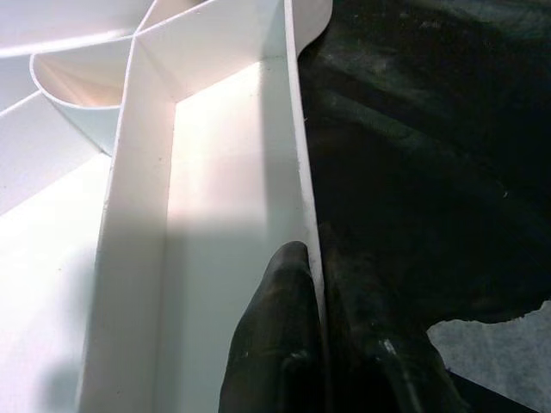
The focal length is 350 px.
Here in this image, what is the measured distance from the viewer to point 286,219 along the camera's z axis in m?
0.142

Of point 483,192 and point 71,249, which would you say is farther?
point 71,249

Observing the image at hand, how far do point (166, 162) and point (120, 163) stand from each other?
3.7 centimetres

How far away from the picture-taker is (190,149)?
18.0 centimetres

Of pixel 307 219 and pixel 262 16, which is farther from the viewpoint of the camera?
pixel 262 16

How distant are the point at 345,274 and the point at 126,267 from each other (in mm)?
87

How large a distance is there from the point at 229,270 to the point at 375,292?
0.085m

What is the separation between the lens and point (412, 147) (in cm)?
14.7

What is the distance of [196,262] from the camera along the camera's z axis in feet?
0.477

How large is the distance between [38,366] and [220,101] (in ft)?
0.490

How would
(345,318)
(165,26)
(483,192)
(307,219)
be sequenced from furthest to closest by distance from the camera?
(165,26) > (483,192) > (307,219) > (345,318)

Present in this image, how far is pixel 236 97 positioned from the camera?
0.617 feet

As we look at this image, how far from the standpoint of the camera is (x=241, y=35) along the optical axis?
176 mm

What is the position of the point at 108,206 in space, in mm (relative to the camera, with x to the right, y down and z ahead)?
(-61, 0, 124)

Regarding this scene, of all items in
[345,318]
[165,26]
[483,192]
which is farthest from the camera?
[165,26]

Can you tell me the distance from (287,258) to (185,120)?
0.139 m

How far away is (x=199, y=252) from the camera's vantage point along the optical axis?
0.484 feet

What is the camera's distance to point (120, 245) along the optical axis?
125 millimetres

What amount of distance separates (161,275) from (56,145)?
11.0 centimetres

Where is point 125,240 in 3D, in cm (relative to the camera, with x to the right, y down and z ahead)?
(-5.7, 1.3, 12.8)

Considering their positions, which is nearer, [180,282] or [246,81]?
[180,282]

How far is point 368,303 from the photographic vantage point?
0.203 feet

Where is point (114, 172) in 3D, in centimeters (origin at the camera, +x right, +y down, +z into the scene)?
(-6.3, -1.3, 13.4)
